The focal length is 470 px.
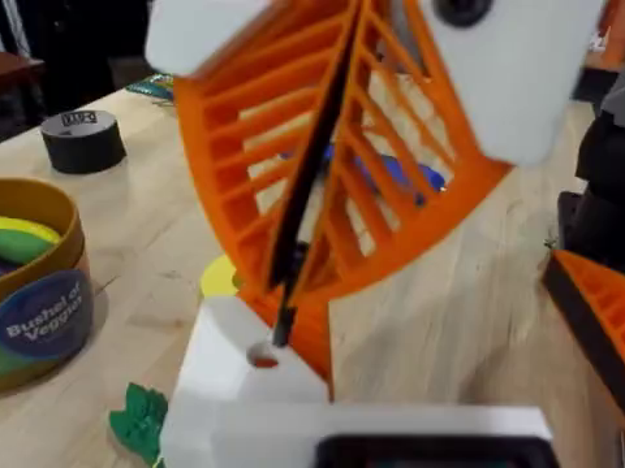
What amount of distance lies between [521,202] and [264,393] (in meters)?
0.52

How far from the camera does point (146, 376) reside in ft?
1.12

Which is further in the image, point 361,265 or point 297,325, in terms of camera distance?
point 297,325

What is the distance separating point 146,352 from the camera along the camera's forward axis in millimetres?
358

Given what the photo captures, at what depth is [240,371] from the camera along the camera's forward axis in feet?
0.36

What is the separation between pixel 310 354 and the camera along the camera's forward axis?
138 mm

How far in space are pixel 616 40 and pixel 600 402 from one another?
168.7 centimetres

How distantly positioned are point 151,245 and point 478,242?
328mm

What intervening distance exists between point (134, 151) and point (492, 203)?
0.46m

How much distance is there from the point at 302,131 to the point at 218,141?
2.6cm

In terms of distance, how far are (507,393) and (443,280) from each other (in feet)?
0.41

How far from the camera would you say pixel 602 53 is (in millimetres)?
1624

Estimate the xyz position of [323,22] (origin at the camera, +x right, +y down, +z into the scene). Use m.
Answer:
(0.003, -0.054, 0.122)

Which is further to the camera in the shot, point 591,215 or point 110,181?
point 110,181

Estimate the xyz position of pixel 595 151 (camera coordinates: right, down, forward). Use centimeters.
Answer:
(23.9, -7.0, 39.4)

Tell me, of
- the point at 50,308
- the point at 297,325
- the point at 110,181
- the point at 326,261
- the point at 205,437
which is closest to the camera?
the point at 205,437

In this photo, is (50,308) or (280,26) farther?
(50,308)

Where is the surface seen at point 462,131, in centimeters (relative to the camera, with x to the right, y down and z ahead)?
(3.5, -2.4, 11.1)

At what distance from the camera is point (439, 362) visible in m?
0.36

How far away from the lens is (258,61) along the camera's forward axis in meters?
0.13

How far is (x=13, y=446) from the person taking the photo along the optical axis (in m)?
0.30

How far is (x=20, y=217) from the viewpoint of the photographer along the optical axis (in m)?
0.38

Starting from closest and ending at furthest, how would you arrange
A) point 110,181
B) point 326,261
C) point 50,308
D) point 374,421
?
point 374,421
point 326,261
point 50,308
point 110,181
